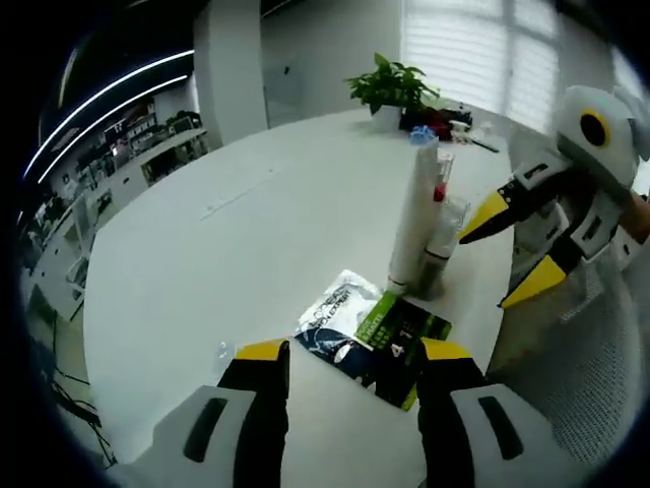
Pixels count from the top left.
Q: does point (x=172, y=162) exceed 90 centimeters in distance from the camera
True or false?
A: true
Q: Is the distance from the camera to point (x=305, y=247) greater than the distance to point (x=480, y=221)? True or false?
A: true
Q: Is point (x=303, y=133) farther from the camera than point (x=275, y=149), or is it the other way around? Reply in plain English.
A: Point (x=303, y=133).
Q: Please determine how far apart point (x=392, y=126) and point (x=305, y=247) are. (Unit: cm) Reply in plain English.
A: The distance is about 81.9 centimeters.
Q: How far away does point (x=392, y=126) sit from the point where this was shot? (Unit: cm) Reply in plain English.
A: 85.8 centimeters.
Q: Check: point (x=237, y=330) nearer than 30 centimeters to camera? True or false?
A: true
Q: Based on this photo, what's the distance between point (x=275, y=149) and point (x=480, y=221)? (Unit: cm) Reply in plain English.
A: About 73.6 centimeters apart.
